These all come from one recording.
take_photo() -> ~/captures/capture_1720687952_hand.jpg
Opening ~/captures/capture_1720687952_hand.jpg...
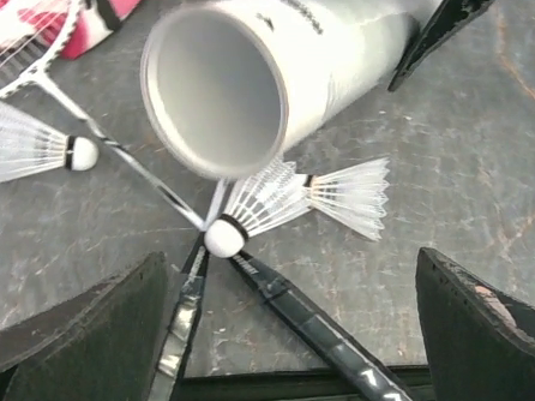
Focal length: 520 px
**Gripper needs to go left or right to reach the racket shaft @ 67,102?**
Left.

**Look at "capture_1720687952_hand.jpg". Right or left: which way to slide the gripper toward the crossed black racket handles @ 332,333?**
Right.

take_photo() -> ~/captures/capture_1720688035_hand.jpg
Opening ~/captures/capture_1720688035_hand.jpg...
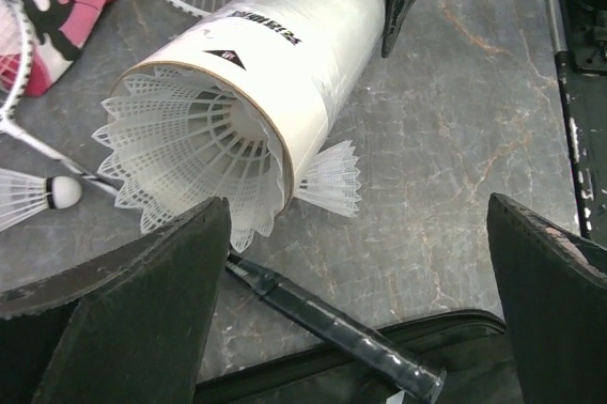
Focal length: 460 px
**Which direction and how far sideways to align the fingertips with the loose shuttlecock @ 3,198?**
Left 27.1 cm.

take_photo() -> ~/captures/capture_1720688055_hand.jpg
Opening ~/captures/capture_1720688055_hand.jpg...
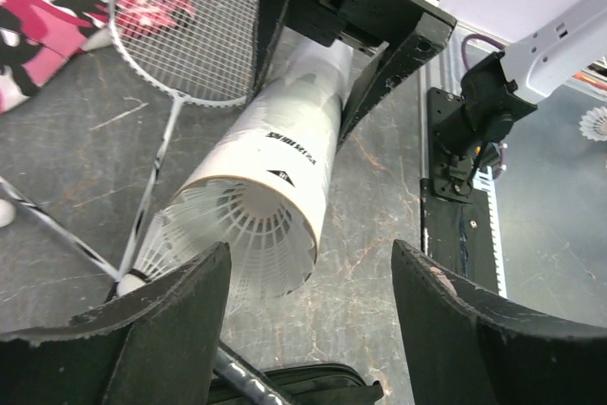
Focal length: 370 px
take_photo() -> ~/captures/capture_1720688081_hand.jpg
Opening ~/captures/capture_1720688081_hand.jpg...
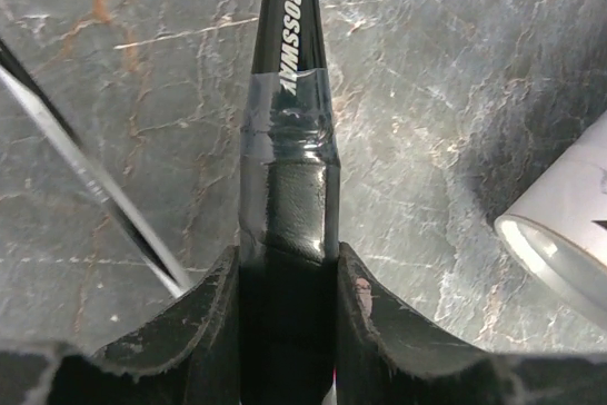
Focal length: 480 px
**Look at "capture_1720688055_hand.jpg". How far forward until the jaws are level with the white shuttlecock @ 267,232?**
About 2.8 cm.

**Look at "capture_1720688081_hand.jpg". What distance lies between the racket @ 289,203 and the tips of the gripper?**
About 3.8 cm.

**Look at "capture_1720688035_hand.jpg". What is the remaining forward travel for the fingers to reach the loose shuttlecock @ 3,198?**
About 11.3 cm.

